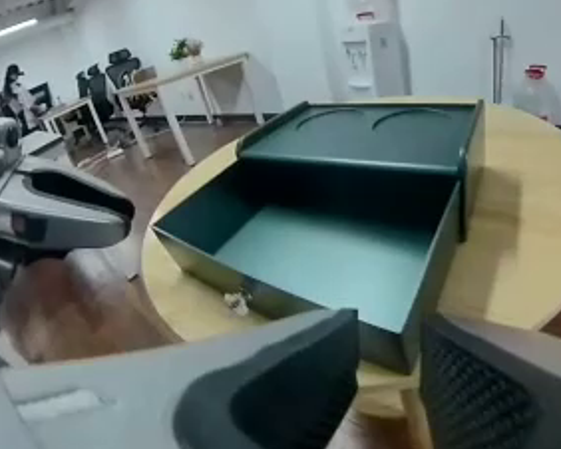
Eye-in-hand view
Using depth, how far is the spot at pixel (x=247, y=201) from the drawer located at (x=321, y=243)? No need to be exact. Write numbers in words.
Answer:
Eleven centimetres.
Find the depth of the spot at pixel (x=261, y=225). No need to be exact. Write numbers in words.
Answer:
Thirty-three centimetres.
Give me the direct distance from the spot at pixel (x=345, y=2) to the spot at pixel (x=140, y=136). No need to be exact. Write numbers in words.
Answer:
Two hundred twenty-eight centimetres.
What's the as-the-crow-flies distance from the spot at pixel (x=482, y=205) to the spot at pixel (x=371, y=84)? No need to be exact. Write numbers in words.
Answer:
One hundred sixty-three centimetres.
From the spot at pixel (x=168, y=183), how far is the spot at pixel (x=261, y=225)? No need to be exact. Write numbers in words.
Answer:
Two hundred twenty-four centimetres.
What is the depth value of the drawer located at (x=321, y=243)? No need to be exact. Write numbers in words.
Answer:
Twenty-seven centimetres.
